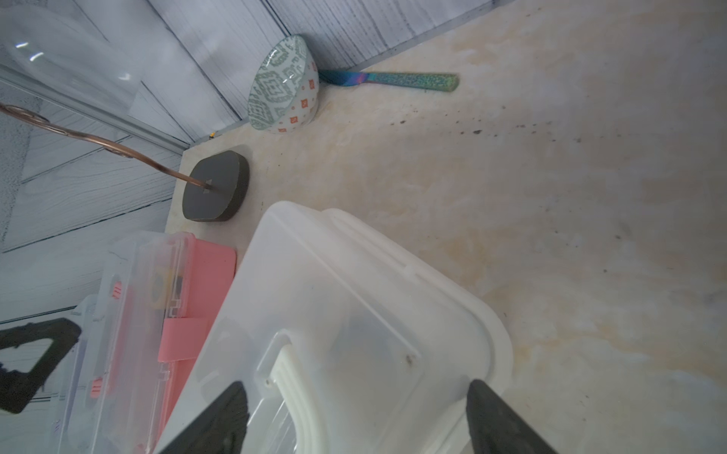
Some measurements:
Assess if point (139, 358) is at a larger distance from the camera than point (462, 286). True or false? True
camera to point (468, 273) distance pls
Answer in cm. 20.4 cm
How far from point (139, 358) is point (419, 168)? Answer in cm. 36.5 cm
